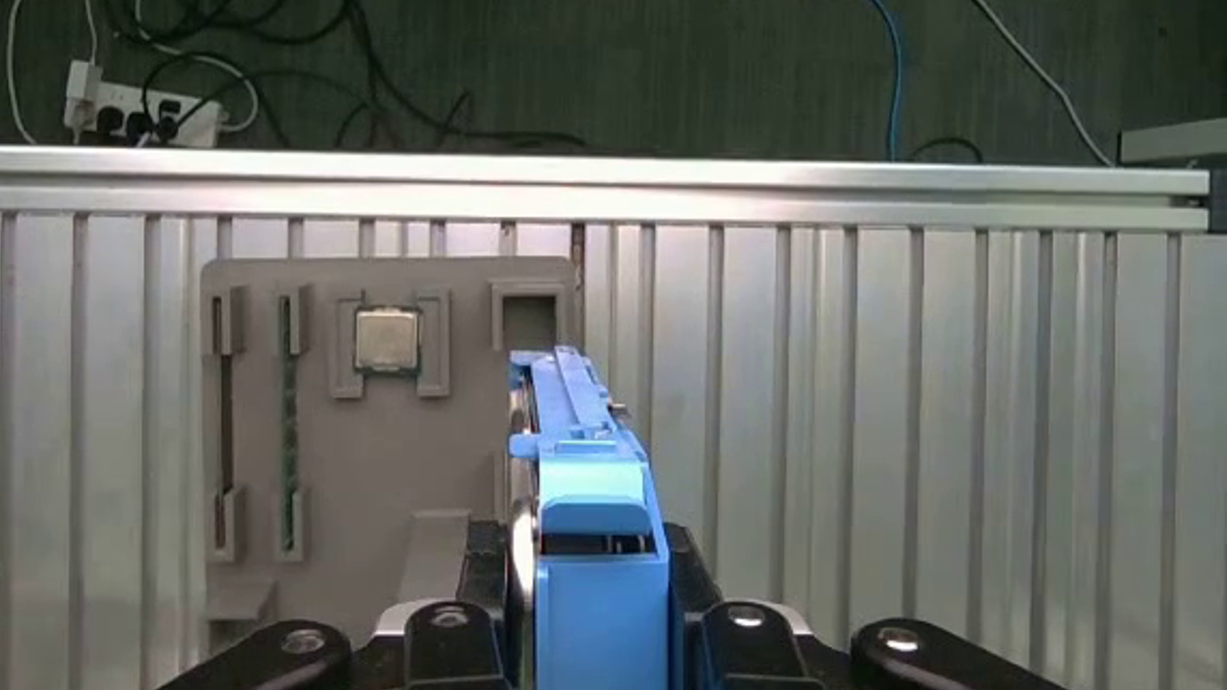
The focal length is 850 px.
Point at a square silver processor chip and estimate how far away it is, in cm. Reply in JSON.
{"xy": [383, 329], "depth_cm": 46.2}
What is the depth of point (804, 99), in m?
1.354
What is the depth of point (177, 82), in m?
1.307
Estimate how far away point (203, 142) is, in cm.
128.6
